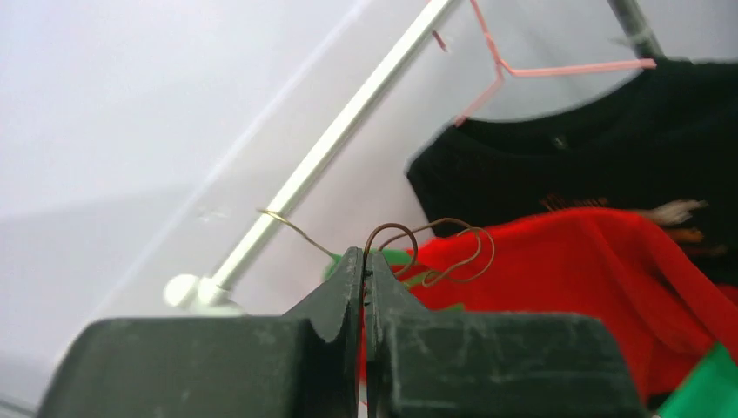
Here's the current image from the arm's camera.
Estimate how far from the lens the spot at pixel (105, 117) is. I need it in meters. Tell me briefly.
Depth: 0.437 m.

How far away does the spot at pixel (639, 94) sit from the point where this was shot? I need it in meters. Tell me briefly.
It's roughly 0.321 m from the lens.

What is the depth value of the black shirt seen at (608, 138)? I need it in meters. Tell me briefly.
The depth is 0.352 m.

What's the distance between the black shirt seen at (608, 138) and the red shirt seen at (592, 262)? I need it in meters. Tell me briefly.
approx 0.135 m

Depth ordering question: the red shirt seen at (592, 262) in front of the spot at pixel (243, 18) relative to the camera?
Yes

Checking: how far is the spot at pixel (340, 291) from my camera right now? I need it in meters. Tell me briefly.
The spot at pixel (340, 291) sits about 0.099 m away.

